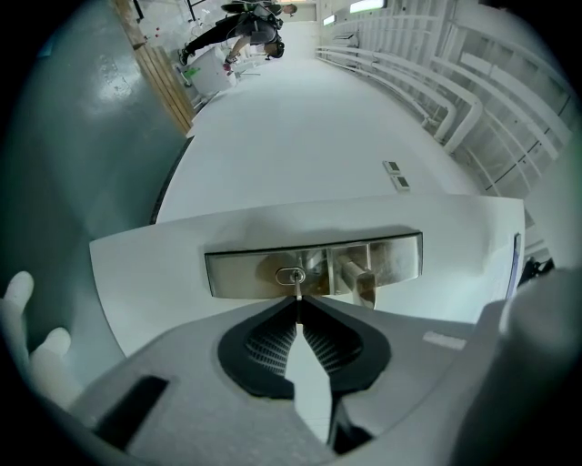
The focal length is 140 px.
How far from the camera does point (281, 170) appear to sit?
2.019 feet

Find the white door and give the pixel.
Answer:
(299, 136)

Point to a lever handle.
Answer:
(357, 278)

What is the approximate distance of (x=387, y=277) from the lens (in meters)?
0.15

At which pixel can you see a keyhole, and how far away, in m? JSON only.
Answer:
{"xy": [292, 274], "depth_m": 0.150}

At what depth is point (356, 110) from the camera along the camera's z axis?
2.420 ft

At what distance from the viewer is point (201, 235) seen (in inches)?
6.15

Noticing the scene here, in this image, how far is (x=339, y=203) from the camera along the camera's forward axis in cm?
15.7

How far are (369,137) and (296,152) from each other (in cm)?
44.8

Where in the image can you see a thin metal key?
(297, 292)

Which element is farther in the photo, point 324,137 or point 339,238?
point 324,137

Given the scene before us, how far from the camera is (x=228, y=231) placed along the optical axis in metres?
0.15

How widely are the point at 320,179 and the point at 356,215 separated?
0.49m

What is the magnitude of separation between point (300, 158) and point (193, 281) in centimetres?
65.2

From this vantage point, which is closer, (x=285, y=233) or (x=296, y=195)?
(x=285, y=233)

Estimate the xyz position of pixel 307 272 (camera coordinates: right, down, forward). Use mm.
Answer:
(18, 46, 150)

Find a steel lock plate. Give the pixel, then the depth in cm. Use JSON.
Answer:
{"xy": [313, 272], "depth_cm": 15.0}

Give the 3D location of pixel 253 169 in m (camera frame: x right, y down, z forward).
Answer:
(-0.189, -0.303, 0.626)

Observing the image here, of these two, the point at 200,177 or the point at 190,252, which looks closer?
the point at 190,252

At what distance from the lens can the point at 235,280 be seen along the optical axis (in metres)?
0.15

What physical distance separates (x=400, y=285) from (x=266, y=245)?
0.19 m

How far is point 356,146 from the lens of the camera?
62.4 centimetres
